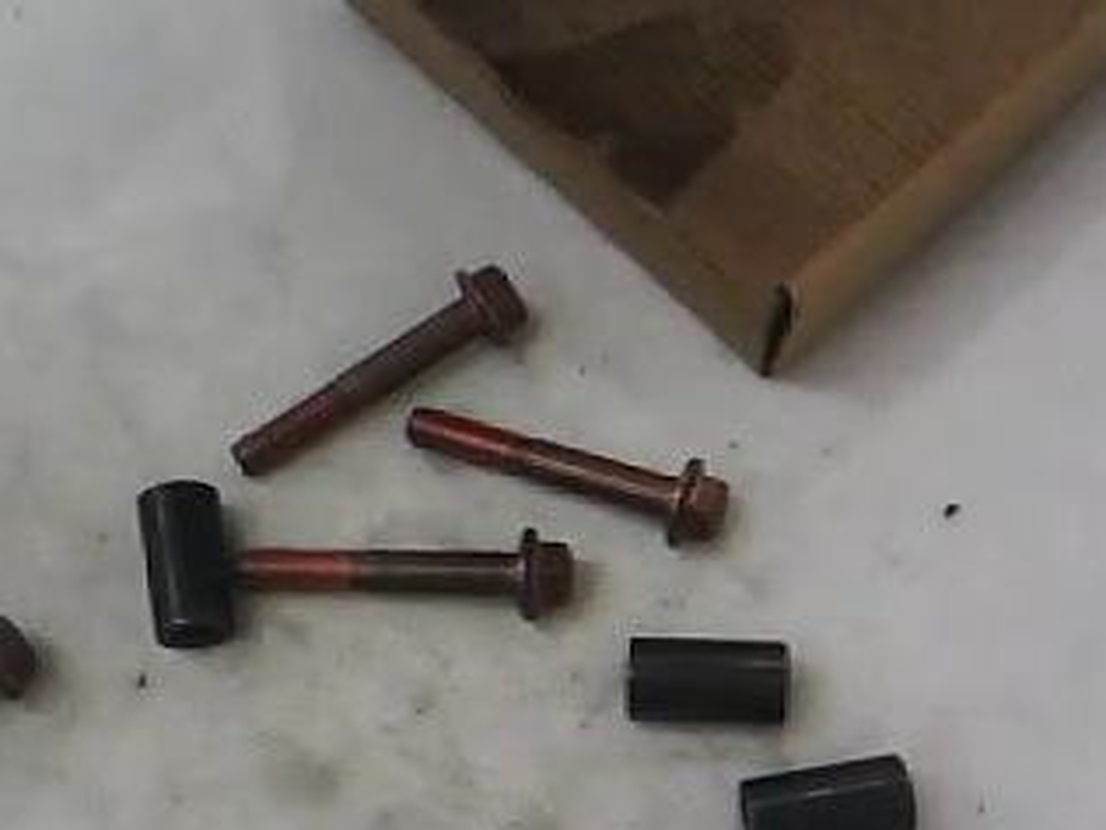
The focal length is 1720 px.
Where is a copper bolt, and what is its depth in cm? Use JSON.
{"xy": [684, 502], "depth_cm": 36.7}
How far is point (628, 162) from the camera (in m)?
0.407
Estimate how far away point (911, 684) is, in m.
0.371
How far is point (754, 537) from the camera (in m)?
0.382
